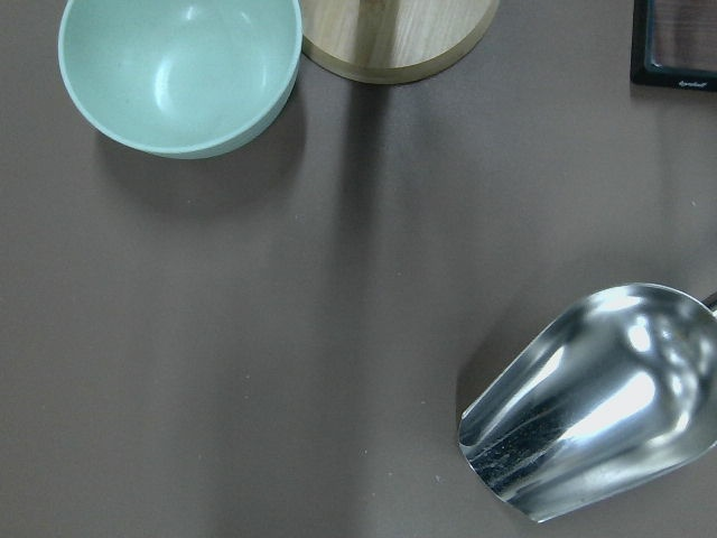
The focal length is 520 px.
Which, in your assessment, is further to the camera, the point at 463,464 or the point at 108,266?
the point at 108,266

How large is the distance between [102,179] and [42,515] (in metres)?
0.21

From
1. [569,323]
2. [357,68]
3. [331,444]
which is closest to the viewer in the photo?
[569,323]

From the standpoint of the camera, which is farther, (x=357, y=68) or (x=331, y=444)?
(x=357, y=68)

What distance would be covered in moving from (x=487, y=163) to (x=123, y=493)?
0.976ft

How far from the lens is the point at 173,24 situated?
12.95 inches

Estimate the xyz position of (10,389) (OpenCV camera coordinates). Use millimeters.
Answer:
(-215, 75, 318)

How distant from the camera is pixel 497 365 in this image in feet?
1.01

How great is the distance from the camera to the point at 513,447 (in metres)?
0.29

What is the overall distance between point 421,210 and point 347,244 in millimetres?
51

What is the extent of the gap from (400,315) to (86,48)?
0.24m

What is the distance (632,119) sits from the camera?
1.058ft

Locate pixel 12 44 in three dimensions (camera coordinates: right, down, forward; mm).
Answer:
(-235, -151, 348)

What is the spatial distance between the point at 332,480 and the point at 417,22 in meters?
0.28

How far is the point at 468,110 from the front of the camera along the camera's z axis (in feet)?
1.07

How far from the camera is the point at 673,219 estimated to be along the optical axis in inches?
12.34

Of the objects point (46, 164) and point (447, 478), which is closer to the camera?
point (447, 478)

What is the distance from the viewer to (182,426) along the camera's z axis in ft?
1.02

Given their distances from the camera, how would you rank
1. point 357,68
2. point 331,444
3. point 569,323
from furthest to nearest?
point 357,68, point 331,444, point 569,323

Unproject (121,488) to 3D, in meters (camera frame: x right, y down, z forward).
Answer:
(-0.142, 0.132, 0.308)

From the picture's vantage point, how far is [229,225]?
1.067ft

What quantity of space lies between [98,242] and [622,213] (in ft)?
1.07

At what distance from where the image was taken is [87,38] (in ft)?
0.97
